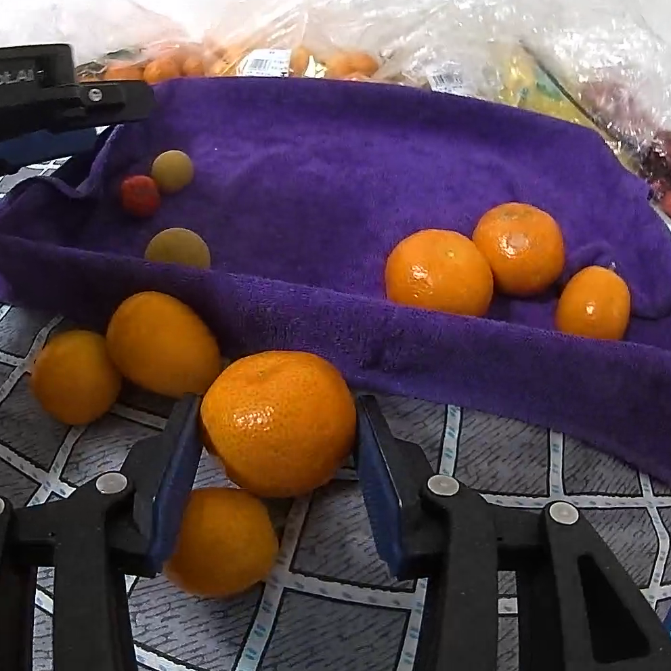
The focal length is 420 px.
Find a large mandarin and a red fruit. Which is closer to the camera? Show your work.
Large mandarin: at (277, 424), depth ≈ 9.9 cm
Red fruit: at (141, 196), depth ≈ 20.4 cm
Comparison: 9.9 < 20.4
Closer: large mandarin
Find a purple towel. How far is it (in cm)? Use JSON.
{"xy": [338, 218], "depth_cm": 20.3}
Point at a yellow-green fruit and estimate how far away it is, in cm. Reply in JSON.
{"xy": [172, 170], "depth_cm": 22.0}
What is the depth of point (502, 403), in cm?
12.3
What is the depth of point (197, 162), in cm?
25.5
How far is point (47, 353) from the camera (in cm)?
12.9
